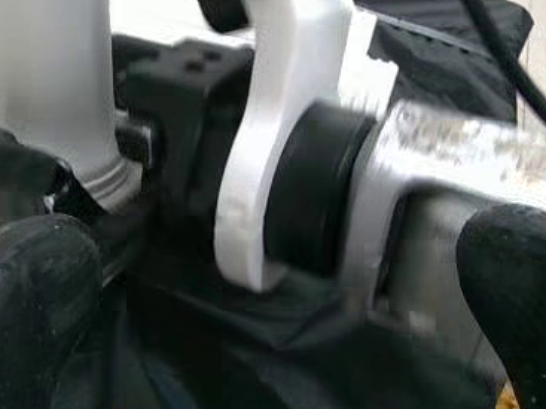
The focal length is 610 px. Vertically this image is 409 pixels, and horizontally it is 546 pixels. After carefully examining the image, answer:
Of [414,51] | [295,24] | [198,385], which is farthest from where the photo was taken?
[414,51]

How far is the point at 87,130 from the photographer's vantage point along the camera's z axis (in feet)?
0.61

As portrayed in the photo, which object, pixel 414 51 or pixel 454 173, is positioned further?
pixel 414 51

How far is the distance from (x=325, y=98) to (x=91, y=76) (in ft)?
0.24

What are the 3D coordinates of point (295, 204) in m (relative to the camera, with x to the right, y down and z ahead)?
(0.005, 0.000, 0.148)

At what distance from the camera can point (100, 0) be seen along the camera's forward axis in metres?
0.17

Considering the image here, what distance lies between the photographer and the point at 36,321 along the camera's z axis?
0.07m

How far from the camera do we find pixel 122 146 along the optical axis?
180 millimetres

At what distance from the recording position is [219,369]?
0.592ft

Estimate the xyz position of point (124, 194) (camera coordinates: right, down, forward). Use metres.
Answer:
(-0.047, -0.003, 0.187)

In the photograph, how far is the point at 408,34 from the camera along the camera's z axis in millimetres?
392

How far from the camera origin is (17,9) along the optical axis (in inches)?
6.53

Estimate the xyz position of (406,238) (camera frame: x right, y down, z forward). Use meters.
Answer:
(0.031, 0.008, 0.144)

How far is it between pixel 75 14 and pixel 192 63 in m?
0.04

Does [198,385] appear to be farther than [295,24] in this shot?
Yes

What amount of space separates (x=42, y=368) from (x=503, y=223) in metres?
0.07

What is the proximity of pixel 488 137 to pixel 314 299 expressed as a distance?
85 millimetres

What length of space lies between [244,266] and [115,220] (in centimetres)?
4.3

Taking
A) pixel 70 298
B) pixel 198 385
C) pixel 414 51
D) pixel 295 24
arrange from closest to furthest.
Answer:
pixel 70 298, pixel 295 24, pixel 198 385, pixel 414 51

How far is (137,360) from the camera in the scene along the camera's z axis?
17.8 centimetres

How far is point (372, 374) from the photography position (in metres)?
0.19

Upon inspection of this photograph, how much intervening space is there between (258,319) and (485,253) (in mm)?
112

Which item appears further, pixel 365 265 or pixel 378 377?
pixel 378 377
